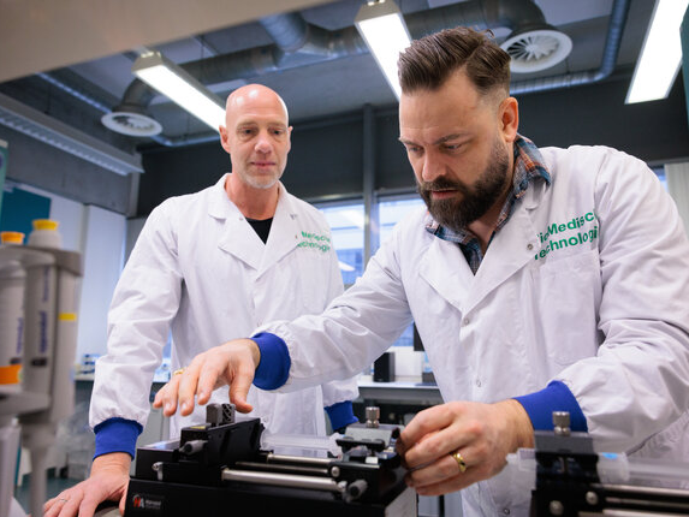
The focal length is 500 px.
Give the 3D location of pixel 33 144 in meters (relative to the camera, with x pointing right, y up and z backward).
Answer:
(-2.93, 1.07, -4.75)

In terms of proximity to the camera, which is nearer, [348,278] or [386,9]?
[386,9]

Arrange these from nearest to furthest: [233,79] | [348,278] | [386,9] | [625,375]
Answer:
1. [625,375]
2. [386,9]
3. [233,79]
4. [348,278]

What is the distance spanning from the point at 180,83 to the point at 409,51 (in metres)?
2.46

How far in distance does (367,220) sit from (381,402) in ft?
6.07

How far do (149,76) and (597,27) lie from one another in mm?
3331

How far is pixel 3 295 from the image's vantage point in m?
0.49

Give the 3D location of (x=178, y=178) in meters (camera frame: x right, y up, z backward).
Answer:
(-1.88, 0.91, -5.68)

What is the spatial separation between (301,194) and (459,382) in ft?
13.6

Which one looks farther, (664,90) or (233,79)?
(233,79)

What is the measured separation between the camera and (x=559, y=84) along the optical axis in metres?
4.16

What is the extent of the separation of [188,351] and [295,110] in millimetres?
4006

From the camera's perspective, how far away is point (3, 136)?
4.51m

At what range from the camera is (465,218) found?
108 cm

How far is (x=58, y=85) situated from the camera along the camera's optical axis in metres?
4.62

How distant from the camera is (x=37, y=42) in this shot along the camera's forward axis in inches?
65.9

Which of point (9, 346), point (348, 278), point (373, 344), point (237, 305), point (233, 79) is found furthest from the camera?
point (348, 278)

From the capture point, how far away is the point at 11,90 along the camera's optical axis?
4.47 meters

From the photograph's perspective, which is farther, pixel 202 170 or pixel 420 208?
pixel 202 170

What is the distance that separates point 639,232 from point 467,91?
416 millimetres

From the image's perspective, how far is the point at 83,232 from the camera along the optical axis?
517 centimetres

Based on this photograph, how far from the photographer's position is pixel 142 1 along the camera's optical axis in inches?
63.2

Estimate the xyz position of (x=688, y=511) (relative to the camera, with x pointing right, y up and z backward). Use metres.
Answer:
(0.38, -0.28, -0.54)
